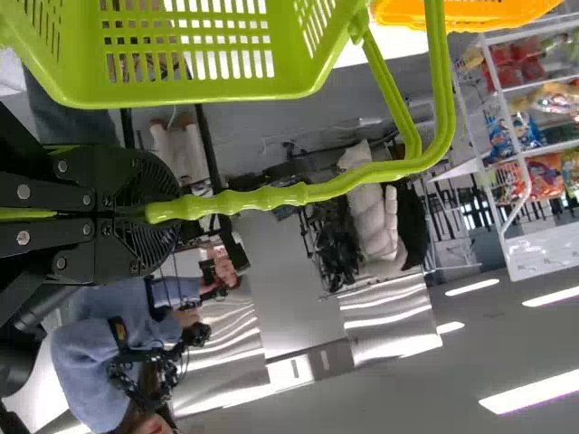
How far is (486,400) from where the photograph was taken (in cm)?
302.0

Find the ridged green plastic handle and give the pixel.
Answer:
[298, 193]

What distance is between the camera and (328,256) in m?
3.386

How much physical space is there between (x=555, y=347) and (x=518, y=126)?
350.1 cm

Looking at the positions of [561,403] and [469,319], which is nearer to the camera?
[561,403]

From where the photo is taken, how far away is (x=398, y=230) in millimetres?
3505

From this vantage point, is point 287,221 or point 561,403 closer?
point 561,403

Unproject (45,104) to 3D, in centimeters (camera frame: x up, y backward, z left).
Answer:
(33.4, -107.4, 74.2)

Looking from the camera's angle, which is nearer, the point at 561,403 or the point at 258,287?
the point at 561,403

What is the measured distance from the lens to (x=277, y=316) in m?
4.332

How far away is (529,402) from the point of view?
2.797 meters

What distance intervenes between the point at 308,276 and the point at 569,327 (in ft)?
10.659

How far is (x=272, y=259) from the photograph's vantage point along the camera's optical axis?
4.566m

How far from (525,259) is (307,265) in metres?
3.070

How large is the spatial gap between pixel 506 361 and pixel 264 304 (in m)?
2.761

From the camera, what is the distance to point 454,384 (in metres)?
3.557

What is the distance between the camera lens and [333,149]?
3870mm

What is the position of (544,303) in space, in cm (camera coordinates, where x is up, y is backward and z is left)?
(-140.3, -548.6, -398.4)
